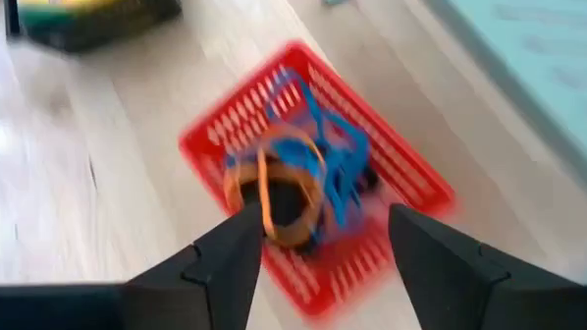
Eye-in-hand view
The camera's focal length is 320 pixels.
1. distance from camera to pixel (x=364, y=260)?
21.8 cm
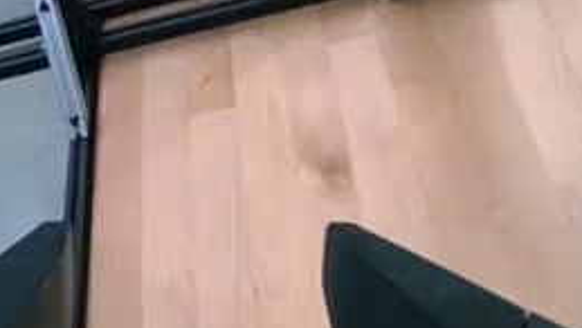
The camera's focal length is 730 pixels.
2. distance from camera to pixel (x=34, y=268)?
8.3 cm
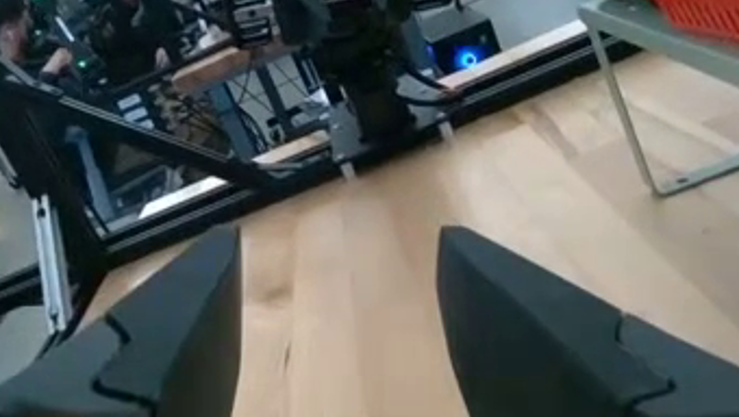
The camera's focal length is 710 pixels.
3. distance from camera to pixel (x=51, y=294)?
68.8 cm
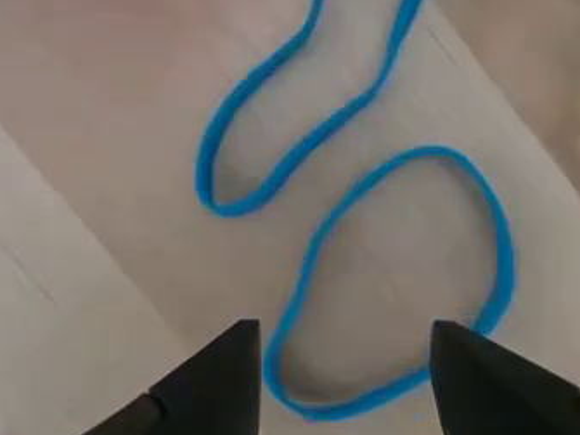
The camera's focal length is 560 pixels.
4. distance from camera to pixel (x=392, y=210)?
13.1 cm
